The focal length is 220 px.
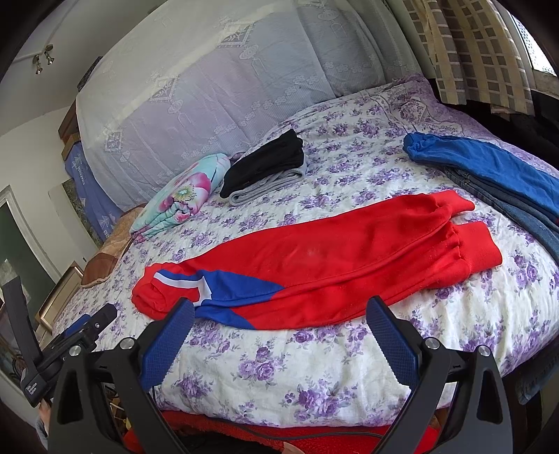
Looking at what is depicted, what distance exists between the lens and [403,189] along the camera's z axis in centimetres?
34.4

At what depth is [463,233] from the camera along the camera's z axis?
18.3cm

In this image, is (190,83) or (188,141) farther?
(188,141)

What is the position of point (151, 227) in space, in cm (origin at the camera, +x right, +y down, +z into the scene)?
(-54.1, -4.3, 78.4)

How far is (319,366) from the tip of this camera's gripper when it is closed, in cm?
10.7

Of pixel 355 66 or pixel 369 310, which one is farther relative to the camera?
pixel 355 66

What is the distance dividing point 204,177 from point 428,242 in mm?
799

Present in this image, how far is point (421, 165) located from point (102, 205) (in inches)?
74.82

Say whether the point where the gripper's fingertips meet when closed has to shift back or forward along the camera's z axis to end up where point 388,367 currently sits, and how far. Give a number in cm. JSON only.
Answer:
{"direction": "forward", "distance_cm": 2.0}

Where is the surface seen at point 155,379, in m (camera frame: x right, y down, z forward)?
(-0.051, 0.057, 0.062)

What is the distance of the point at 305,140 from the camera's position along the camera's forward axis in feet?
2.529

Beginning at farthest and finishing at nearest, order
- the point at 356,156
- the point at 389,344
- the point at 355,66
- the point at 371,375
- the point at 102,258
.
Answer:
the point at 102,258 > the point at 355,66 > the point at 356,156 > the point at 371,375 > the point at 389,344

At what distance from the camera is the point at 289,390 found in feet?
0.560

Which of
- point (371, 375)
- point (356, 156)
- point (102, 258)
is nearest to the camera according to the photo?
point (371, 375)

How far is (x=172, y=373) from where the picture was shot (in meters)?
0.230

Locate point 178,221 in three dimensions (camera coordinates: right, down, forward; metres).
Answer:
(-0.372, -0.061, 0.713)

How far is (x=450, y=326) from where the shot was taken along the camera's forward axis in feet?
0.463

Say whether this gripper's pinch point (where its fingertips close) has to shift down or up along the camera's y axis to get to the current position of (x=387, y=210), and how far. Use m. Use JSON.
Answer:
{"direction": "up", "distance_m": 0.079}

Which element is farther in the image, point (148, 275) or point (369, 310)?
point (148, 275)

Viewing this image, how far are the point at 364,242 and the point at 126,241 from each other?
3.371 ft

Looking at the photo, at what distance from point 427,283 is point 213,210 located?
63.6 centimetres

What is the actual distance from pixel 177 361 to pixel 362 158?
0.606 m

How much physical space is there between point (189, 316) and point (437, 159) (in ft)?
1.470

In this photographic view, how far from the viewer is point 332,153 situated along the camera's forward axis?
0.656 meters

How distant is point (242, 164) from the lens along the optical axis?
2.186ft

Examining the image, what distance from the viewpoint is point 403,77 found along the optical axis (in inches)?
24.66

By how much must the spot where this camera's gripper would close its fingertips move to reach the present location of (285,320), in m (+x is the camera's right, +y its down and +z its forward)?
(0.004, 0.057, 0.104)
